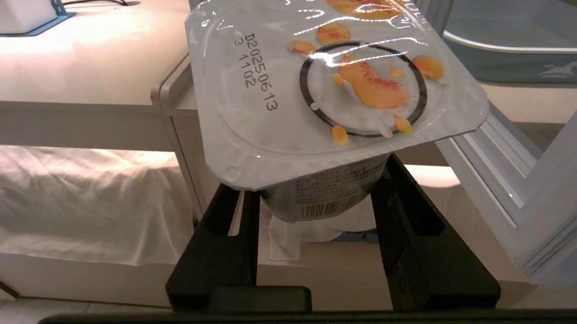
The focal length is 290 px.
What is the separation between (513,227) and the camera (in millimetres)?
227

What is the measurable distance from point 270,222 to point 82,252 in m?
0.542

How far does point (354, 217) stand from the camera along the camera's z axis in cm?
76.0

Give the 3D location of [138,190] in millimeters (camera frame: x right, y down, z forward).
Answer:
(-398, 74, 771)

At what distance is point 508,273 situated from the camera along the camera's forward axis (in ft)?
2.471

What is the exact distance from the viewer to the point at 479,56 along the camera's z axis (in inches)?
19.90

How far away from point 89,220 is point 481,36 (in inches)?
43.44

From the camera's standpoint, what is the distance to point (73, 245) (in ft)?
2.733

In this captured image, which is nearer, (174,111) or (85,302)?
(174,111)

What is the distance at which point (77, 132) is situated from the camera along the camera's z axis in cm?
51.2

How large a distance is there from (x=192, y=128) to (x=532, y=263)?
455 mm

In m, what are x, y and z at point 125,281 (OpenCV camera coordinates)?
(-0.534, 0.389, 0.944)

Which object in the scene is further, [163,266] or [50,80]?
[163,266]

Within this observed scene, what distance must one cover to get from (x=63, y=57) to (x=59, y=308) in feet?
3.199

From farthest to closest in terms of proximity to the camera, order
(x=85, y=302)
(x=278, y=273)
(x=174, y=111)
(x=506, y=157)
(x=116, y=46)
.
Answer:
(x=85, y=302), (x=278, y=273), (x=116, y=46), (x=174, y=111), (x=506, y=157)

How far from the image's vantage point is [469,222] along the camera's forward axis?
76.5cm

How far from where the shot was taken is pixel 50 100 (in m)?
0.472
